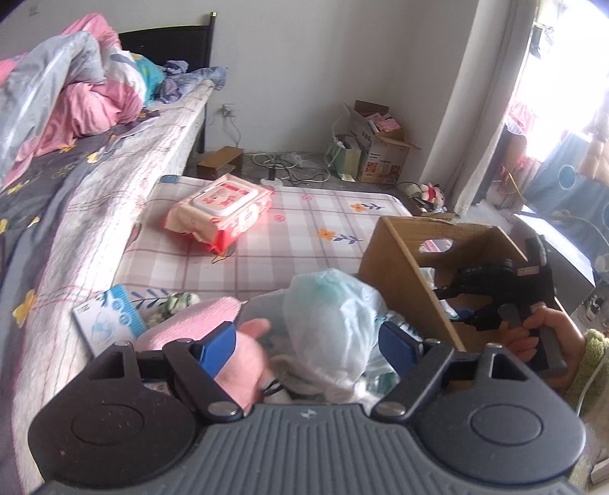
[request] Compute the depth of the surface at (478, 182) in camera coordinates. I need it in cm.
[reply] about 159.4 cm
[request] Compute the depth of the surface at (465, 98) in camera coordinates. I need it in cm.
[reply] about 127.8 cm
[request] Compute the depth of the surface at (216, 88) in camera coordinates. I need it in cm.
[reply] about 142.5 cm
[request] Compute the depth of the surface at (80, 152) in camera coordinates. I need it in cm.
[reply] about 56.5 cm
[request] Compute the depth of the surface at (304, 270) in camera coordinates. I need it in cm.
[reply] about 45.6 cm
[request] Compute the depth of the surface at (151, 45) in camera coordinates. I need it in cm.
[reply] about 114.1 cm
